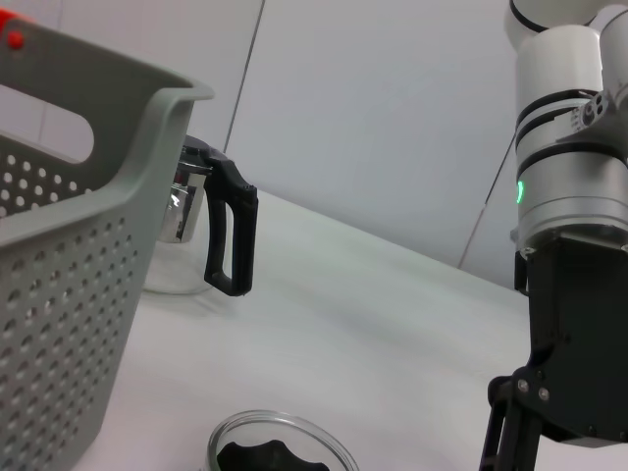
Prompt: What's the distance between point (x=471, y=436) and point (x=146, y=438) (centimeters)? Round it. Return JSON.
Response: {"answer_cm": 24}

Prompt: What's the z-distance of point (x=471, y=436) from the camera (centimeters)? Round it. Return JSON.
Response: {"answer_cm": 44}

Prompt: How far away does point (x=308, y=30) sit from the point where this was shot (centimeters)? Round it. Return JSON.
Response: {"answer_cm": 83}

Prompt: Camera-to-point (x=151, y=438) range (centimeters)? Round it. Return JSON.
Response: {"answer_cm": 34}

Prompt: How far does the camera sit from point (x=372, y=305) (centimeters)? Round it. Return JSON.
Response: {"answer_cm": 61}

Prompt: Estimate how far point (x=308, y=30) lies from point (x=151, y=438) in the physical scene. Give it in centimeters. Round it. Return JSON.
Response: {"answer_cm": 64}

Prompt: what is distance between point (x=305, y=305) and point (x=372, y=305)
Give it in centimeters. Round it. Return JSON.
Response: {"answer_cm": 9}

